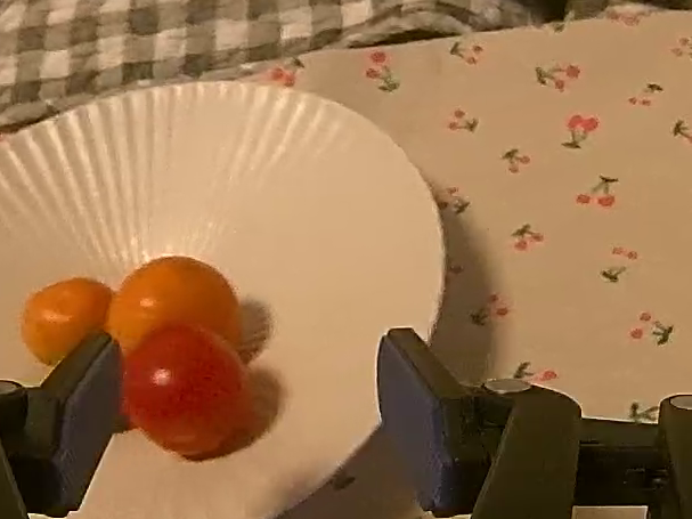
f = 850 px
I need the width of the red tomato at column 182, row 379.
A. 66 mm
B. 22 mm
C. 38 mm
C
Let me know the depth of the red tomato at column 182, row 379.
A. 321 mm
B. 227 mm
B
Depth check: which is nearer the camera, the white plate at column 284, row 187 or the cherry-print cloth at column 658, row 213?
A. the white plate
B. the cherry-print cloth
B
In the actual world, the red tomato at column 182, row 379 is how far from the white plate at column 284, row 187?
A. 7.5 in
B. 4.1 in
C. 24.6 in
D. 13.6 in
B
